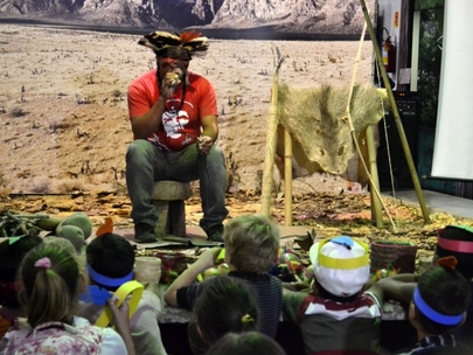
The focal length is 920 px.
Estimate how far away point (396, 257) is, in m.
3.869
